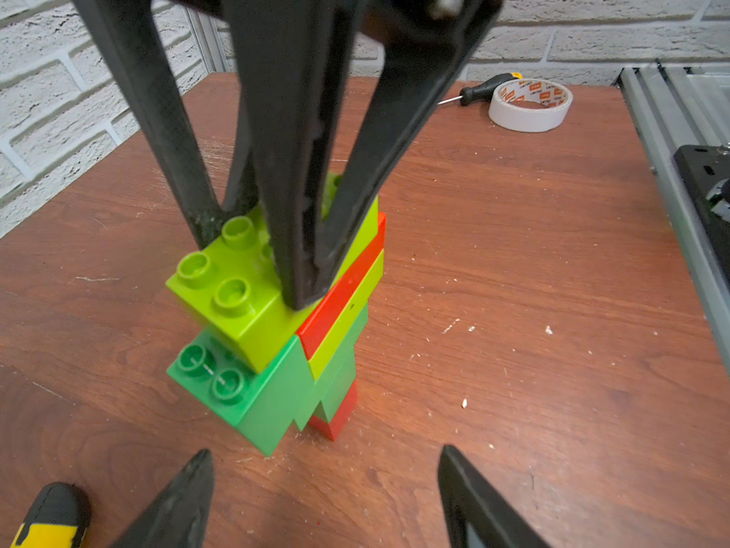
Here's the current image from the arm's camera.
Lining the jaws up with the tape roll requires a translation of 0.235 m to the right and 0.086 m up.
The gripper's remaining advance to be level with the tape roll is 0.361 m.
